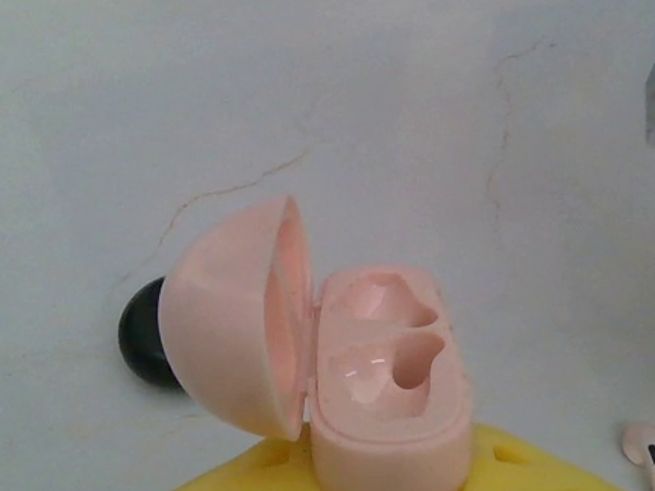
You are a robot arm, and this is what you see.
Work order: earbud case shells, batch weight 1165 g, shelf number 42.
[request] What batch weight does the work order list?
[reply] 1165 g
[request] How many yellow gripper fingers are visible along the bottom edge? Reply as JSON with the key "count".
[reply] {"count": 2}
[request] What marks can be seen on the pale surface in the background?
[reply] It has thin, brownish, crack-like lines running across it.
[request] 3.2 centimetres: is the pink case @ (385, 441) farther than that from the camera? Format: JSON
[reply] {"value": true}
[request] Estimate the camera's range to the spot at pixel (293, 272). Answer in cm. Format: JSON
[reply] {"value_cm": 9.2}
[request] Give me the range from the camera to the spot at pixel (205, 191). Answer in cm. Format: JSON
[reply] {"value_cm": 30.5}
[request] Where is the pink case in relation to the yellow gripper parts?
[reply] Between them
